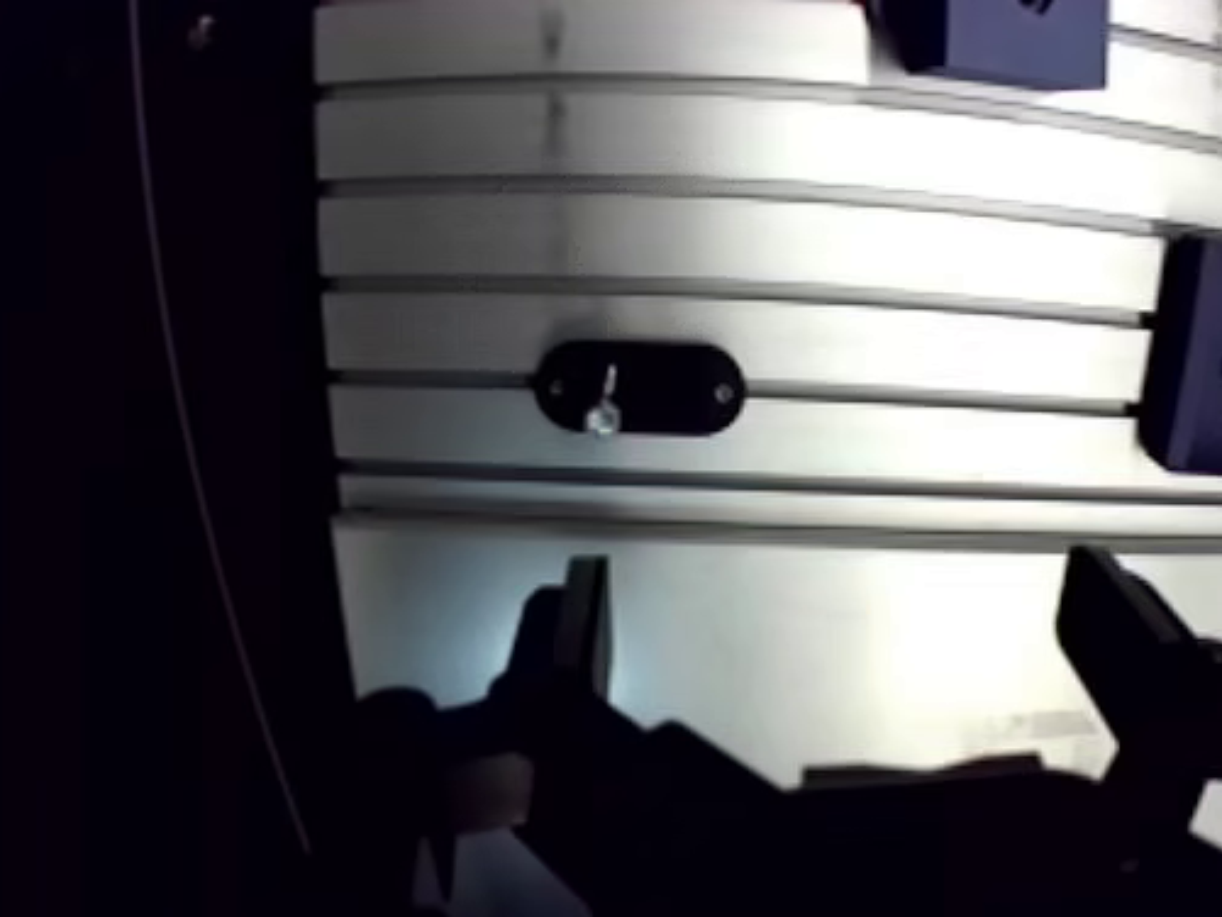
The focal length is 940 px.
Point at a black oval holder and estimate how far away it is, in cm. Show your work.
Location: (642, 391)
Opposite edges: (530, 383), (744, 391)
Size in the image = sqrt((744 - 530)**2 + (391 - 383)**2) = 214 px
Physical size ~ 10.6 cm
Depth = focal length * physical size / size in the image = 940 * 10.6 / 214 = 46.6 cm
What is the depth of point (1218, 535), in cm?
49.3
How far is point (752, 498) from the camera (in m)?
0.49
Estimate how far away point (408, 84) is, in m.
0.42
